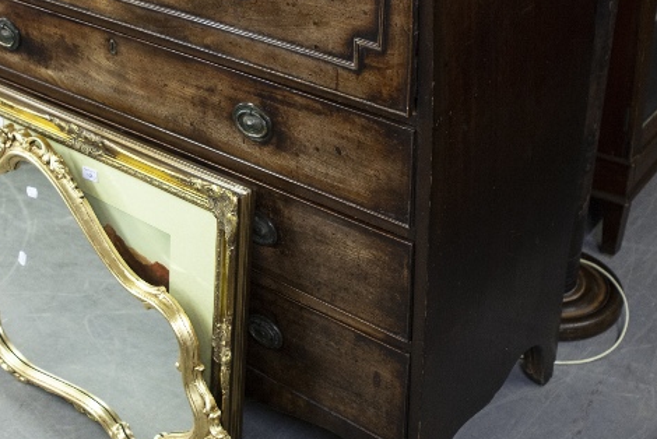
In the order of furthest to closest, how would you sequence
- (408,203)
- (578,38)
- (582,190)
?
(582,190) > (578,38) > (408,203)

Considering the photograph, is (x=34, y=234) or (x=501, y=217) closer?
(x=501, y=217)

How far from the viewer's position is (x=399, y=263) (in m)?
1.41

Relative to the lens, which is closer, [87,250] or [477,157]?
[477,157]

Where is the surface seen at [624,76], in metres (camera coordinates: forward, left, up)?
(2.18, -0.66, 0.33)

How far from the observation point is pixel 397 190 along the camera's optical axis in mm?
1345

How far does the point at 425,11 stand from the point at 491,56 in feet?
0.66

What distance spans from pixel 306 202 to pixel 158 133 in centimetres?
32

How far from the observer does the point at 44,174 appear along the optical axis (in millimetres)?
1741

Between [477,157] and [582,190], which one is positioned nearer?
[477,157]

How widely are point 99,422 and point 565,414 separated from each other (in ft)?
3.01

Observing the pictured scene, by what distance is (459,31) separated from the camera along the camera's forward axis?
1.25 meters

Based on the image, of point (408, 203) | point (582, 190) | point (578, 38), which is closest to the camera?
point (408, 203)

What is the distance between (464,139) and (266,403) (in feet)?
2.27

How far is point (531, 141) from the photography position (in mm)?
1565

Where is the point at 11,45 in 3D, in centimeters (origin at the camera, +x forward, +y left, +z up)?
(179, 61, 33)

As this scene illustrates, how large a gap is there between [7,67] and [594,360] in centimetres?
136

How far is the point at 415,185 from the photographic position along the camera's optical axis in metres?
1.33

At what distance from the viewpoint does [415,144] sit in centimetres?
129

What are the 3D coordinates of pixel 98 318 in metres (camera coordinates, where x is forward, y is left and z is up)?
(1.80, 0.43, -0.18)

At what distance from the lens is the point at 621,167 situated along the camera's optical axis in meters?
2.30

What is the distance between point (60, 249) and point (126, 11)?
51 cm

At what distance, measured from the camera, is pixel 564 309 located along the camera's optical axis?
2169 millimetres
